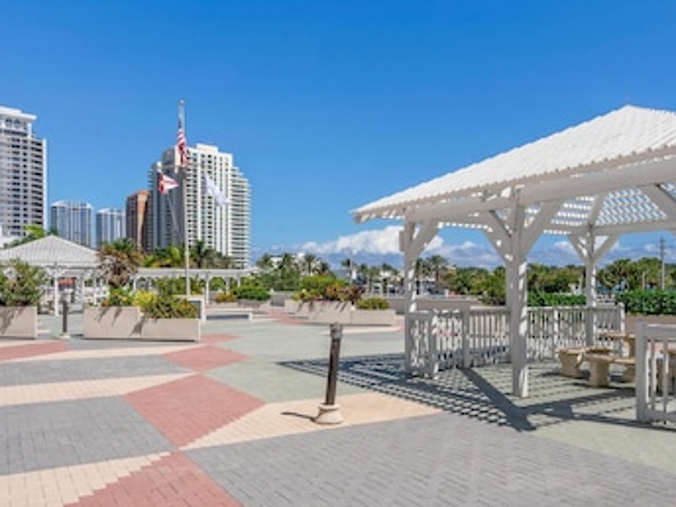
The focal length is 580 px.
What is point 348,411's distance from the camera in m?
7.36

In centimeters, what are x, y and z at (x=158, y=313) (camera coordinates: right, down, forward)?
(-530, 184, 1729)

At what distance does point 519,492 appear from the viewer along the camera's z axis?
431cm

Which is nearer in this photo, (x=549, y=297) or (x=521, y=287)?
(x=521, y=287)

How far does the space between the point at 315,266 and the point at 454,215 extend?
187 feet

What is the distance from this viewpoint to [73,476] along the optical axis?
497 cm

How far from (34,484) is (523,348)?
6.26 metres

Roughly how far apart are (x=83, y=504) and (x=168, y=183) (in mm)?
17835

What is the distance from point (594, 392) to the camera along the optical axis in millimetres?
8555

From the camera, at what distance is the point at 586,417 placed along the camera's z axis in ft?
22.5

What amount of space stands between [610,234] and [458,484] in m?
9.72

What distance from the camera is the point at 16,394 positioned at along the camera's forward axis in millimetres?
8766

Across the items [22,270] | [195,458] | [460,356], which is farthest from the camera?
[22,270]

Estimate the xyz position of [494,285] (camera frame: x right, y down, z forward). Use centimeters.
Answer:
(901, 193, 3249)

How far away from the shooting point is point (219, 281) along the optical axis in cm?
4915

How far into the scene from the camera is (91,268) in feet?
84.5

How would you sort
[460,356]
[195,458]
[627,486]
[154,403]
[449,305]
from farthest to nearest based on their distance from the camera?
[449,305] > [460,356] > [154,403] > [195,458] > [627,486]

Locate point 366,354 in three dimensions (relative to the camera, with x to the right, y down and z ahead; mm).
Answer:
(709, 2468, 13666)

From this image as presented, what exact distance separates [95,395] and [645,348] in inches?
300

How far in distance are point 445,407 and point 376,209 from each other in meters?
4.28

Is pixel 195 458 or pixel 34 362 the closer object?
pixel 195 458

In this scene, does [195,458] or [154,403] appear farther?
[154,403]

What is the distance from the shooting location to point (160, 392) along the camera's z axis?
8.97 m
